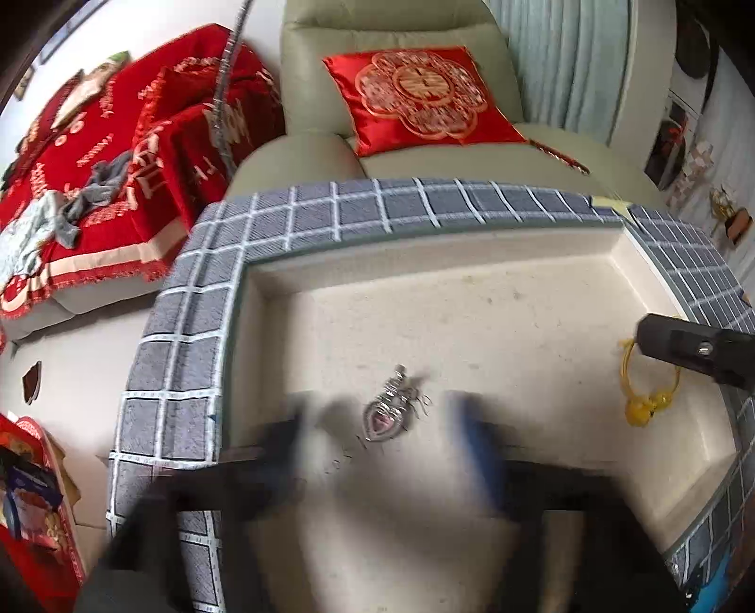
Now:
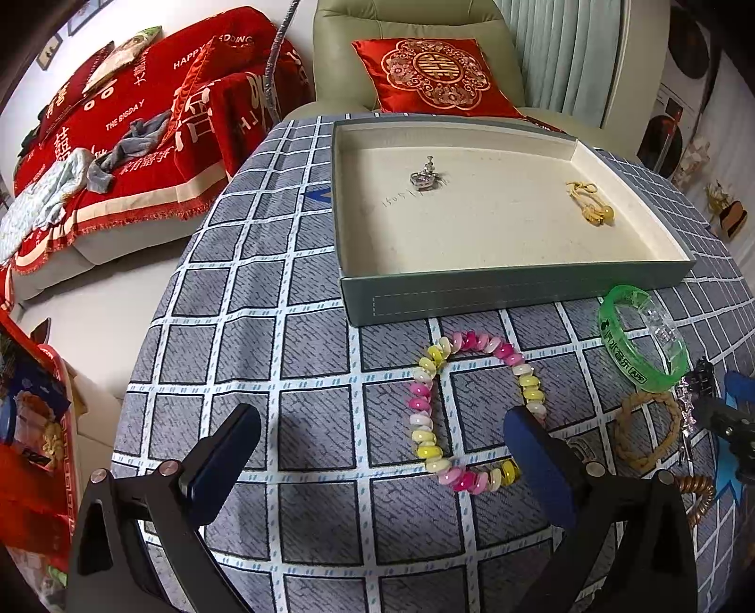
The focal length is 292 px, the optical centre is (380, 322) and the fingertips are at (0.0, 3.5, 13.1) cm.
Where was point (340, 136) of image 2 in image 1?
[259, 280]
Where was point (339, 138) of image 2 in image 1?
[258, 282]
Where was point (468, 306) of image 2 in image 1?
out of view
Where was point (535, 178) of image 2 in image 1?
[565, 324]
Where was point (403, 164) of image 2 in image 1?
[358, 344]
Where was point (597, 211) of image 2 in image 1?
[647, 405]
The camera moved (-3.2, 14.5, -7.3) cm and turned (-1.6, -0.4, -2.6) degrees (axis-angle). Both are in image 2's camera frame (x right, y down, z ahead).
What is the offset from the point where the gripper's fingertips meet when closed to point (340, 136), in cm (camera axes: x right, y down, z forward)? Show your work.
Match in image 1: (259, 280)
Lens distortion: too large to triangulate
Estimated depth ≈ 23.4 cm
Right of the camera ≈ -3.8 cm
Down from the camera ≈ -17.7 cm
Offset = (right, down, depth) − fingertips = (-3.8, -17.7, 23.4) − (0.0, 3.5, 13.1) = (-3.8, -21.2, 10.3) cm
Between the fingers? no
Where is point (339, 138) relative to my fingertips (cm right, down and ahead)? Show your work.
Match in image 1: (258, 282)
Lens distortion: too large to triangulate
Estimated depth ≈ 23.5 cm
Right of the camera ≈ -3.9 cm
Down from the camera ≈ -17.5 cm
Offset = (right, down, depth) − fingertips = (-3.9, -17.5, 23.5) − (0.0, 3.5, 13.1) = (-3.9, -21.0, 10.4) cm
Between the fingers? no
